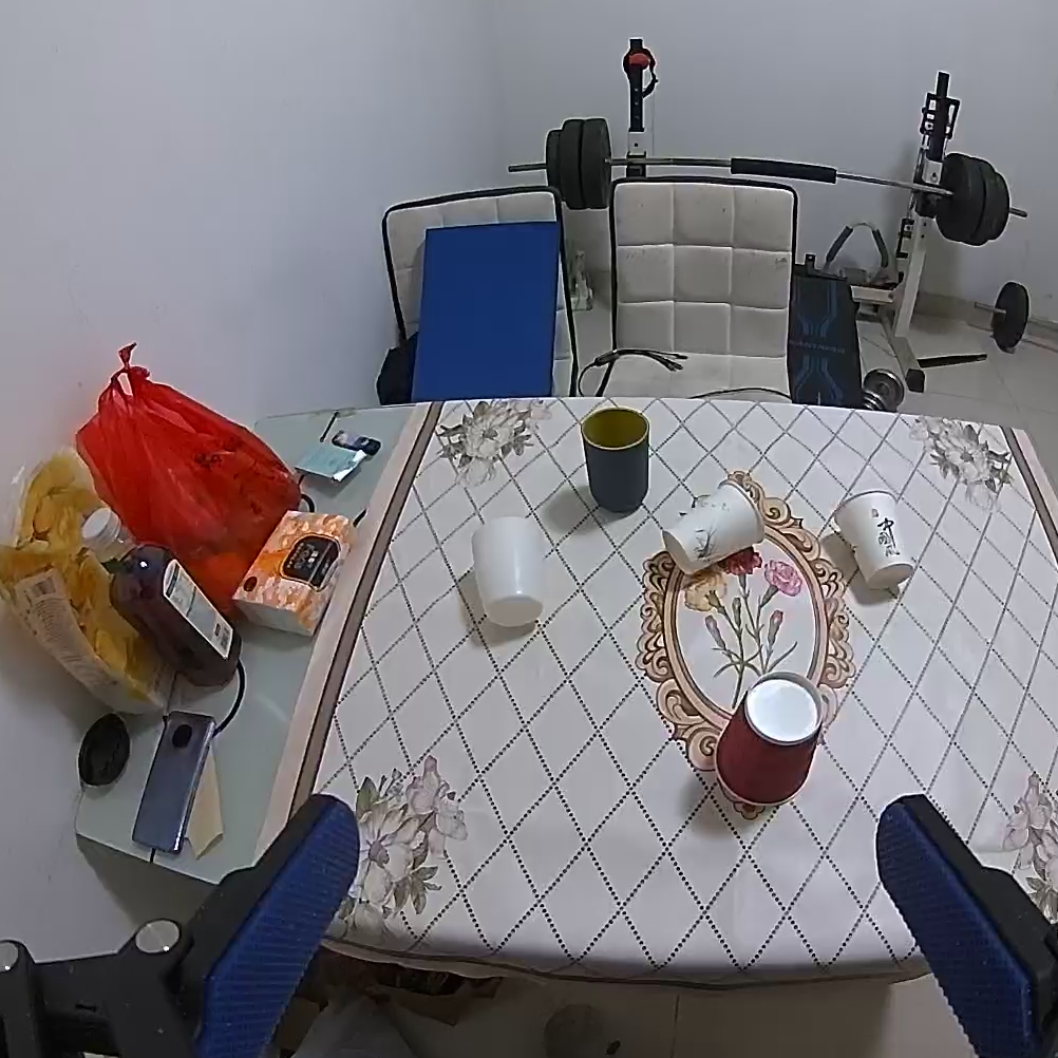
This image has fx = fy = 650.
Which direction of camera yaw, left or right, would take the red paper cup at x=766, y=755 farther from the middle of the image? left
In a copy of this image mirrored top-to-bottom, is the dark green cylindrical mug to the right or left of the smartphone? right
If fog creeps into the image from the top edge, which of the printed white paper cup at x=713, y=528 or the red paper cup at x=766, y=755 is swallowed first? the printed white paper cup
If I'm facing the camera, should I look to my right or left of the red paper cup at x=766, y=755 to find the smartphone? right
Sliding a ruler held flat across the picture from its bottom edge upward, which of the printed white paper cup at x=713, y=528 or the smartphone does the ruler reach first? the smartphone
